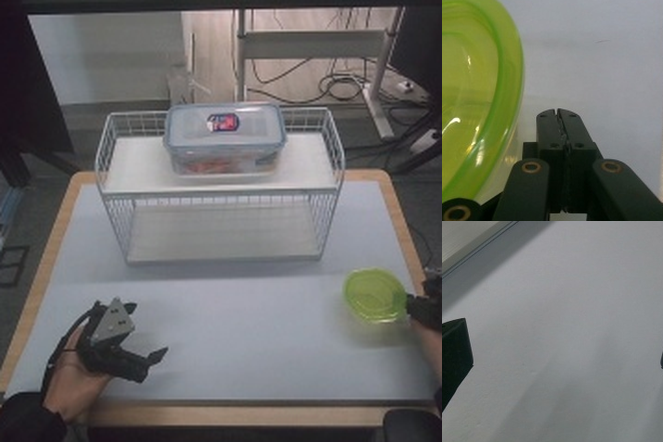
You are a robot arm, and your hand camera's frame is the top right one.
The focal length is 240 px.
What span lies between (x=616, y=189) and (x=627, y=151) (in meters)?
0.08

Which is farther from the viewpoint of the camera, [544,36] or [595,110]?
[544,36]

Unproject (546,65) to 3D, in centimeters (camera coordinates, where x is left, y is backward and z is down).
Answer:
(0.4, -15.6, -3.0)

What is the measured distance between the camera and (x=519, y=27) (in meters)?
0.17

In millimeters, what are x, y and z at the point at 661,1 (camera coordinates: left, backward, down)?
(-74, -167, -74)

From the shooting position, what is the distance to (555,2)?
0.18 meters

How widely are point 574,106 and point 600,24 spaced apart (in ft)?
0.20

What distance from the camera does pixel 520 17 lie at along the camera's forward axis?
0.18 metres

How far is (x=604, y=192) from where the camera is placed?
62 millimetres

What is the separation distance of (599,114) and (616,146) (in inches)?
0.83

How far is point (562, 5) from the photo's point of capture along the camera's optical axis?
0.574ft

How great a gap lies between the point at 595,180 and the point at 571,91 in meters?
0.09

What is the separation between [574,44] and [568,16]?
2.6 centimetres

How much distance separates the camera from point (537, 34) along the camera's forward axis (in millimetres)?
168

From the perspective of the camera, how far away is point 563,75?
152mm

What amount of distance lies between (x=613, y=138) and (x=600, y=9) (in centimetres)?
9.3

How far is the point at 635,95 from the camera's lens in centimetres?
14.2

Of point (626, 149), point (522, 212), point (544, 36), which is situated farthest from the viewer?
point (544, 36)

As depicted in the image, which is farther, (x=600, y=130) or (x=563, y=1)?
(x=563, y=1)

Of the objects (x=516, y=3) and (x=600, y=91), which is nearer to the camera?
(x=600, y=91)

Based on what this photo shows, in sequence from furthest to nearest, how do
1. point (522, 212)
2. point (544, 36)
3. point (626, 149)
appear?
1. point (544, 36)
2. point (626, 149)
3. point (522, 212)

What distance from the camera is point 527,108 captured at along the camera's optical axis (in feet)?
0.49

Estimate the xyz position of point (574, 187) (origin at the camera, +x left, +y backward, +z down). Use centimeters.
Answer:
(-0.7, -7.7, 2.5)
